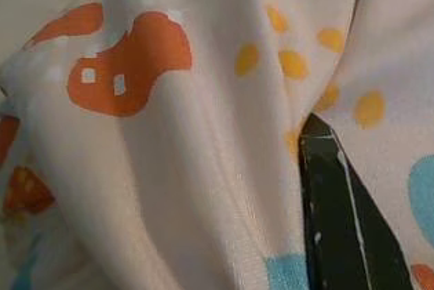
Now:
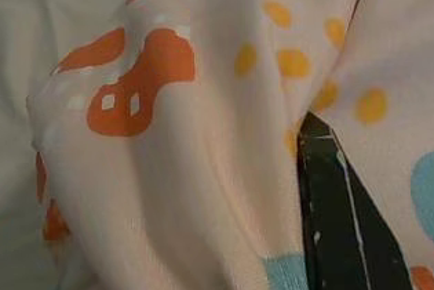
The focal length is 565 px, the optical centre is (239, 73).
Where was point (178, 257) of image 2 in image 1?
moved
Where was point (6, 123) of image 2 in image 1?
hidden
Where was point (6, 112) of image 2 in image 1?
hidden
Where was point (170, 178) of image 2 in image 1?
moved
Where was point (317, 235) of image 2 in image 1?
on the gripper
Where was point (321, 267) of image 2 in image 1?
on the gripper
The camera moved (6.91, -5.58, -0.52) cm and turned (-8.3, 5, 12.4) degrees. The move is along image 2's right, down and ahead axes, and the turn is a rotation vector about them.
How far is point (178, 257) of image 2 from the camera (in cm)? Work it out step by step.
Match in image 1: it moved, so can't triangulate
Depth by eye ~ 7.4 cm
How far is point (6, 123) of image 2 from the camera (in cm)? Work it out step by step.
Match in image 1: hidden, so can't triangulate
Depth by eye ~ 52.3 cm
